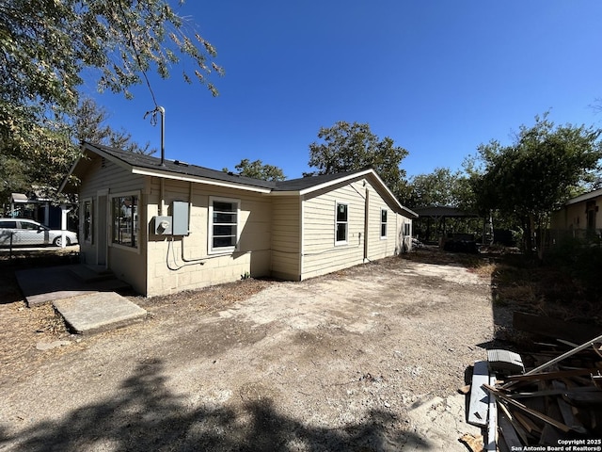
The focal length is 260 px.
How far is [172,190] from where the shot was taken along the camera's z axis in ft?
19.6

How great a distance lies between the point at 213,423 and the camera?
2227 millimetres

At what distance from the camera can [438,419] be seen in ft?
7.59

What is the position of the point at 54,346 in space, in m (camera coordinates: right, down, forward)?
(-3.36, 1.63, 3.57)

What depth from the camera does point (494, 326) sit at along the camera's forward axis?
4523mm

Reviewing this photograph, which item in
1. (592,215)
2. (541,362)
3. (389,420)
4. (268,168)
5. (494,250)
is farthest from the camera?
(268,168)

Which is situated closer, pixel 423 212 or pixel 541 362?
pixel 541 362

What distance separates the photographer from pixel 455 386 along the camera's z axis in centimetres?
280

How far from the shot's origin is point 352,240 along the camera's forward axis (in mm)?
10203

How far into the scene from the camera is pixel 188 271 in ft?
20.7

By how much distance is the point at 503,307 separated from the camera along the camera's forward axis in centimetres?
562

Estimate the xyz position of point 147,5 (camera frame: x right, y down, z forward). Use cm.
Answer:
(-288, -413, 492)

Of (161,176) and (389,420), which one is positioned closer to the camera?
(389,420)

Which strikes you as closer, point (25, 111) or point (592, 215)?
point (25, 111)

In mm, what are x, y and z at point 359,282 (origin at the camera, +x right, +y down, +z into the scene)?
(1724, 1669, 7715)

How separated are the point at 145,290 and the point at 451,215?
21.8 metres

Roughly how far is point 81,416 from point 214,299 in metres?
3.45

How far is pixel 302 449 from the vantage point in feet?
6.54

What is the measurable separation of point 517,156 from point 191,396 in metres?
15.7

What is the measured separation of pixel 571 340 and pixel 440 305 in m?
2.30

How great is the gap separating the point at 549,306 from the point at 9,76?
1162 cm

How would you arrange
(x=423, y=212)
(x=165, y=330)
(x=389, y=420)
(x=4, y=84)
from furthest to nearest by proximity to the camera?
(x=423, y=212)
(x=4, y=84)
(x=165, y=330)
(x=389, y=420)

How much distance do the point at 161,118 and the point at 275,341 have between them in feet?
19.3
